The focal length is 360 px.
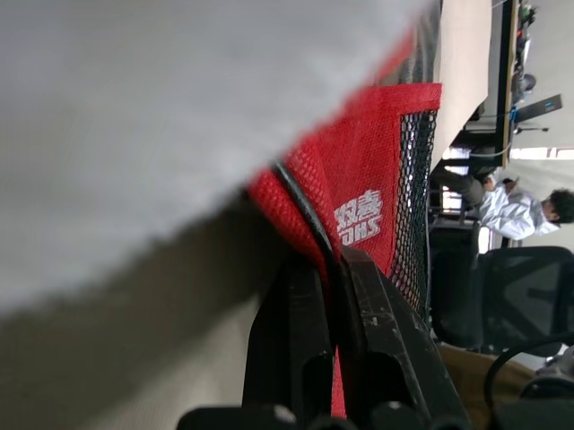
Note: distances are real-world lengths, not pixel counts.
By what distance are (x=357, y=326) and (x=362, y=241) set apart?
72 millimetres

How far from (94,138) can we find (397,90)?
0.11 meters

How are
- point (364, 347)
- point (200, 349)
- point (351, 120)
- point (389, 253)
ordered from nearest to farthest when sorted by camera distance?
point (364, 347)
point (200, 349)
point (351, 120)
point (389, 253)

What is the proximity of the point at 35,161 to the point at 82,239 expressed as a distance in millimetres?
19

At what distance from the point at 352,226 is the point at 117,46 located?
0.09m

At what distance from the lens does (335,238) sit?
0.08m

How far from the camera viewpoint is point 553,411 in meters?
0.05

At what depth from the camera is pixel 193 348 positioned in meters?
0.09

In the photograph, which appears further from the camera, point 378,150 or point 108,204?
point 378,150

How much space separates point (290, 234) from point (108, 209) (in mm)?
42

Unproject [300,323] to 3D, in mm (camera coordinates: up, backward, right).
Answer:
(-19, -63, 3)

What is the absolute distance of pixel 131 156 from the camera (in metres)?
0.08

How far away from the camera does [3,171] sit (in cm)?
6.2

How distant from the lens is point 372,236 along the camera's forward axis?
0.457ft

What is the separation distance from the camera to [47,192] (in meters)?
0.07

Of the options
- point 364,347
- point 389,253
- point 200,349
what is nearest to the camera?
point 364,347

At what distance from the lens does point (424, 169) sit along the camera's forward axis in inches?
6.47

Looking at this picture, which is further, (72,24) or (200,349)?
(200,349)

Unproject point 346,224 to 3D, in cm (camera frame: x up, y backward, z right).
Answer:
(-0.2, -12.5, 2.2)

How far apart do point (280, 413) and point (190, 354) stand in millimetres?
49

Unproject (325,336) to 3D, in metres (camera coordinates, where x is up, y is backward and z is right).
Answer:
(-0.020, -0.061, 0.007)

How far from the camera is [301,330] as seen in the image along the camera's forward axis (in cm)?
6.2
